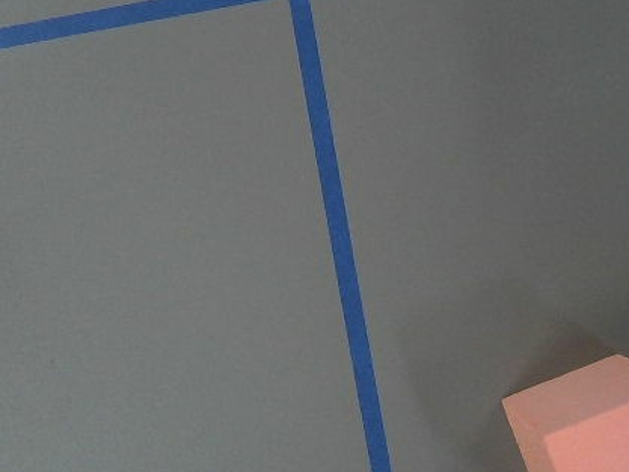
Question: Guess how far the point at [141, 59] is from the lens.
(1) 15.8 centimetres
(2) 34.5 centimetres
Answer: 2

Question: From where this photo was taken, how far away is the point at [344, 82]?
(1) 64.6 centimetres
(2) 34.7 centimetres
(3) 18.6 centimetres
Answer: 2

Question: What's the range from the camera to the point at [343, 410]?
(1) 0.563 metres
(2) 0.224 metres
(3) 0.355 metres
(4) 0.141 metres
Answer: 3

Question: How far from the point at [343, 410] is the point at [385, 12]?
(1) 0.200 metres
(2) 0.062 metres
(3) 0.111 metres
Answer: 1

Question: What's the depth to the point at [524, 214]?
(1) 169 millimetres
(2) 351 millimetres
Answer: 2

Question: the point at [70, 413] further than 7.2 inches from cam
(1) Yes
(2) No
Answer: 1

